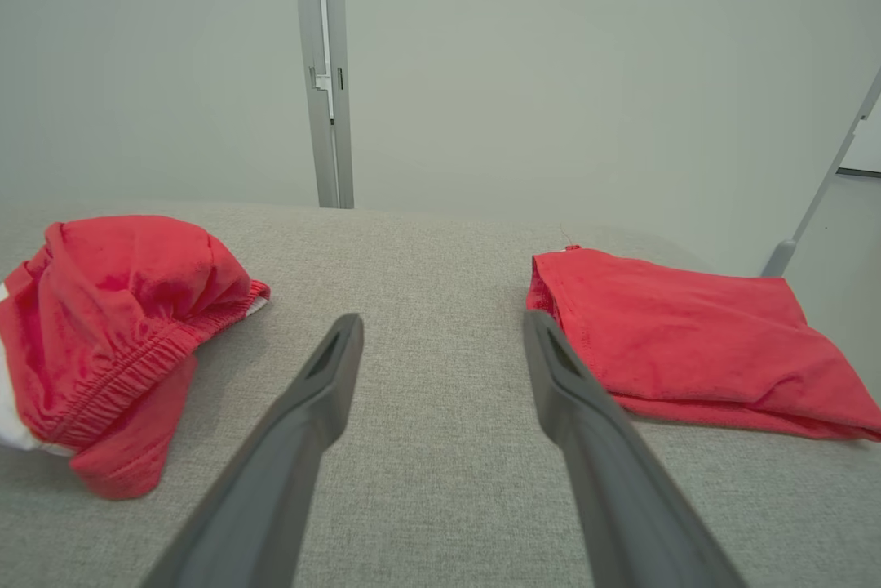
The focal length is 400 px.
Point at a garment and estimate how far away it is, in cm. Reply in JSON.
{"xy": [111, 327], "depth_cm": 18.2}
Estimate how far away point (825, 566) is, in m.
0.19
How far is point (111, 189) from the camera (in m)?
0.84
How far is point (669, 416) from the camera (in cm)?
24.2
